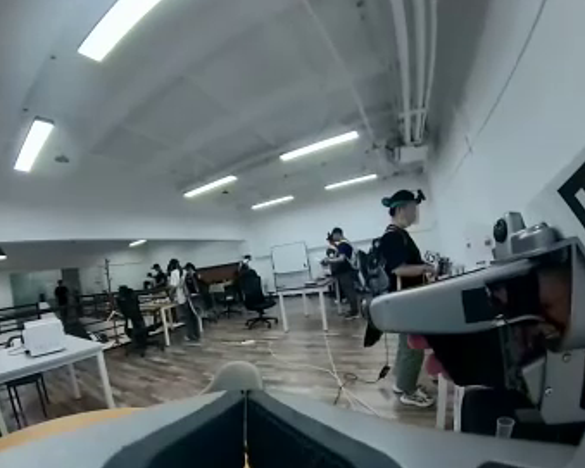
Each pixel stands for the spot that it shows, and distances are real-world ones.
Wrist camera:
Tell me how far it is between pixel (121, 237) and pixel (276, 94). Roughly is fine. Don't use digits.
Three hundred ninety-six centimetres
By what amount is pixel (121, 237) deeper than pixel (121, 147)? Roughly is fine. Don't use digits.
Sixty-one centimetres
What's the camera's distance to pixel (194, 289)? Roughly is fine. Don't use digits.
Four hundred sixty-nine centimetres
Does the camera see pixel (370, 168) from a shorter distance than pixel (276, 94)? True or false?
False
